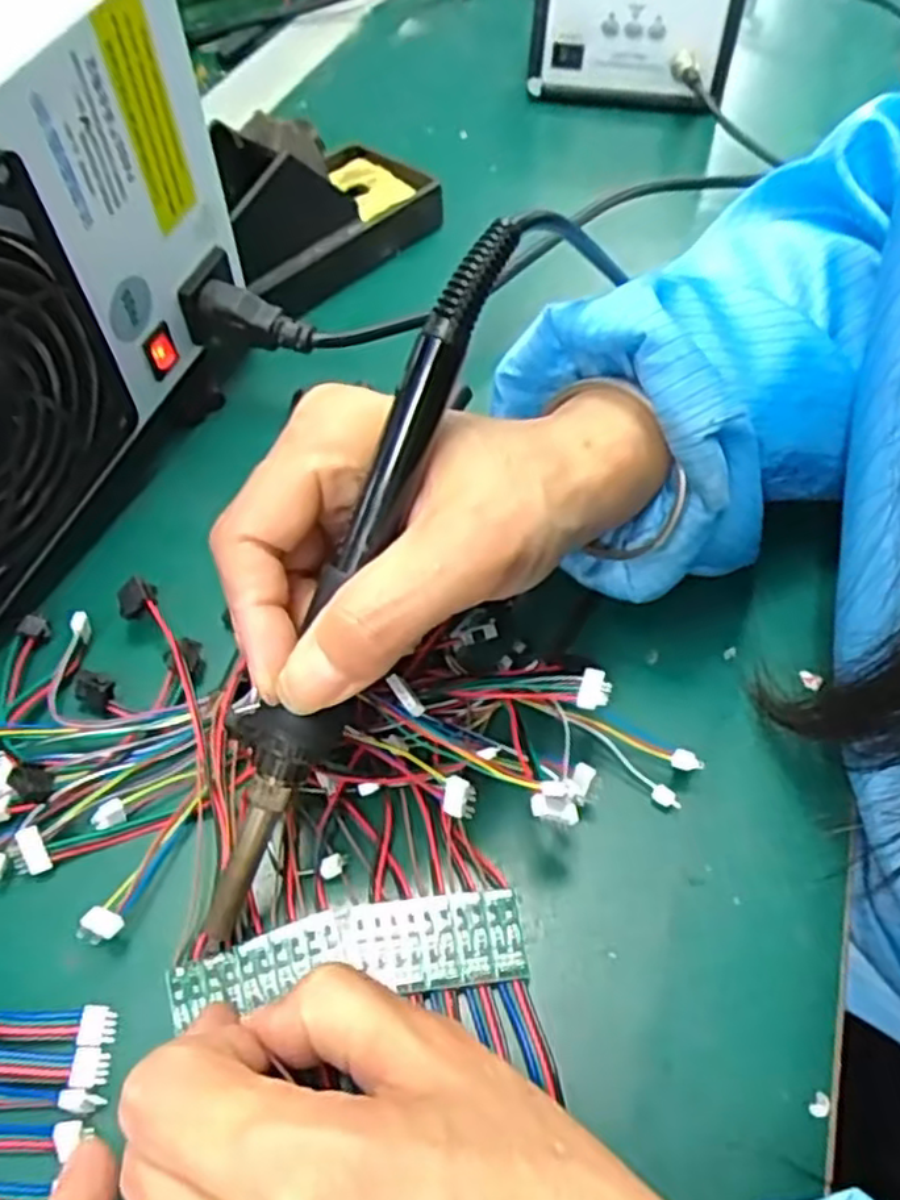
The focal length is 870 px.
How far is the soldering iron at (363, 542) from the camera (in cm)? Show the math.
Opposite edges: (613, 259), (200, 954)
True size across the line of sight ~ 21.3 cm
Size in pixels = sqrt((613 - 200)**2 + (954 - 259)**2) = 808 px
Depth = focal length * true size / size in pixels = 870 * 21.3 / 808 = 22.9 cm
